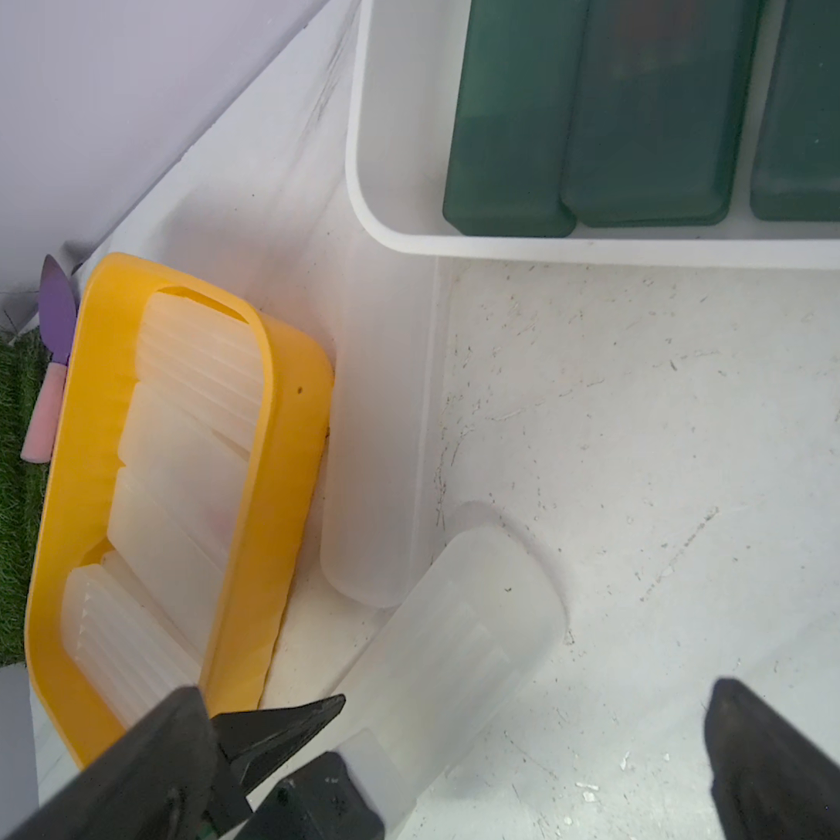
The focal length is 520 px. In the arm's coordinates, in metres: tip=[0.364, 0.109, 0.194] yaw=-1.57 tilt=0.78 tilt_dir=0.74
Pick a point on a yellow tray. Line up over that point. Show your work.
Yellow tray: pixel (127, 279)
Where the gripper would land: (663, 561)
Offset right in the picture ≈ -0.385 m
Offset up in the picture ≈ 0.176 m
Picture right, in the arm's axes = (cos(yaw), sin(yaw)) = (cos(-1.57), sin(-1.57)) = (0.001, -1.000)
Picture up, in the arm's axes = (-sin(yaw), cos(yaw)) = (1.000, 0.001)
Move = offset right · picture right + offset up · picture up = -0.385 · (0.001, -1.000) + 0.176 · (1.000, 0.001) = (0.176, 0.385) m
Target = tip + move = (0.364, 0.109) + (0.176, 0.385) = (0.540, 0.494) m
Length of the move = √(0.176² + 0.385²) = 0.423 m
Lined up before moving (within 0.02 m)? 0.423 ≥ 0.02, so no
